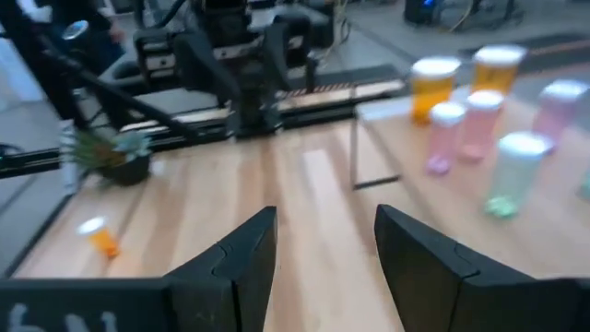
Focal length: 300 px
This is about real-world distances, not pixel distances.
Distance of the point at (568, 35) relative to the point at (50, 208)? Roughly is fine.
about 4.78 m
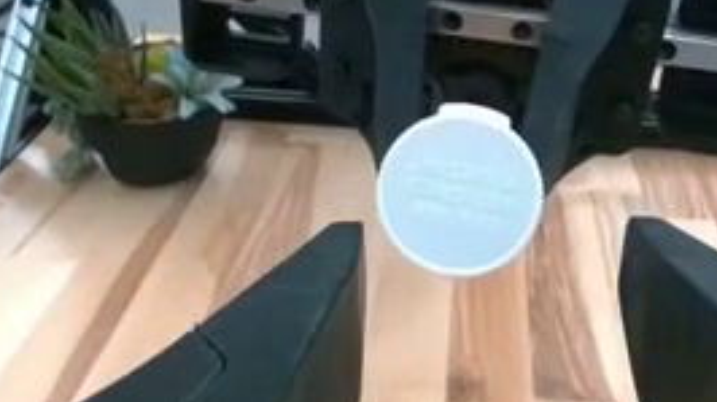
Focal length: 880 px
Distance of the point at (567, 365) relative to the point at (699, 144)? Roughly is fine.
about 0.22 m
